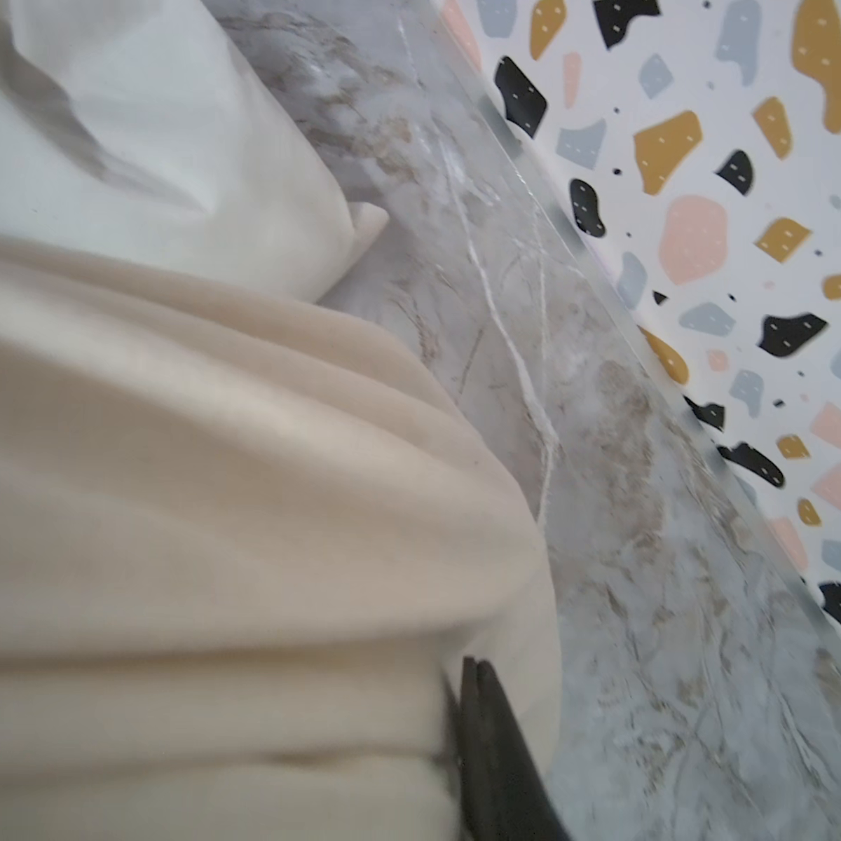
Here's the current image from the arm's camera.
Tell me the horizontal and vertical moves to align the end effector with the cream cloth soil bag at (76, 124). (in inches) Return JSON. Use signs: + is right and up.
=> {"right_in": -5.3, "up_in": 4.0}
